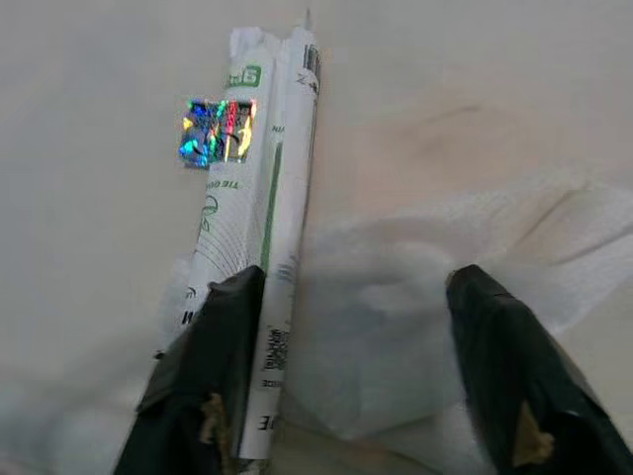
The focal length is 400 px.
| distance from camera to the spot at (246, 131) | 4.6 inches |
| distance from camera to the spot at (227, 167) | 4.5 inches |
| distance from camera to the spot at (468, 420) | 3.4 inches |
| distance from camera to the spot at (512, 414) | 2.7 inches |
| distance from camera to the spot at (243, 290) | 3.3 inches |
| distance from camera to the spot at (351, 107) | 5.1 inches |
